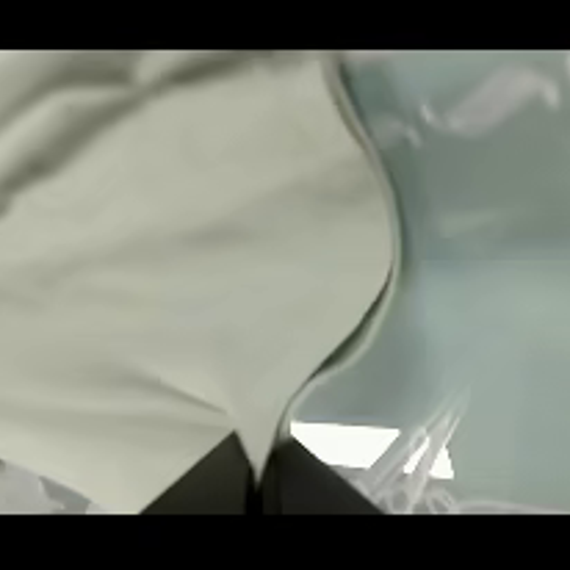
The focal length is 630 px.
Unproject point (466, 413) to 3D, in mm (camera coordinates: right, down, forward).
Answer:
(61, 44, 216)

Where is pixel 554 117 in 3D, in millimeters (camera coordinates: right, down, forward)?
(66, -41, 162)

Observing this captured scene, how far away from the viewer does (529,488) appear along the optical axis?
0.21m

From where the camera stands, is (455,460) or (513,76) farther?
(455,460)

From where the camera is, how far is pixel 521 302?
0.619 ft

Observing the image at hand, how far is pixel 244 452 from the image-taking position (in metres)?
0.17

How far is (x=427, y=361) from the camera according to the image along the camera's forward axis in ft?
0.71

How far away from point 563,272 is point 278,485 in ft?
0.32

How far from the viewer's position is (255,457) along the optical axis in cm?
18.2

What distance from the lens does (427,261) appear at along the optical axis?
7.96 inches

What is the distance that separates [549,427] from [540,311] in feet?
0.13

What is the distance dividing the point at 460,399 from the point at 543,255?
6.0 cm

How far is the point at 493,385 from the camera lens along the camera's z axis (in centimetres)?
20.5

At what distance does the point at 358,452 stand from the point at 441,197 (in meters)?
0.11

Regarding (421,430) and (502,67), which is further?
(421,430)

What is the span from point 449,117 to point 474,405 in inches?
3.71

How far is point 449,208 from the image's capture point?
0.19 metres

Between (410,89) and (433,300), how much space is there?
6.6 cm

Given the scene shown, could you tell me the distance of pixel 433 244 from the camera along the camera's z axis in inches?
7.82

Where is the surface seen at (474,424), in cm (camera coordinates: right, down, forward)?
(6.4, 4.7, 21.6)
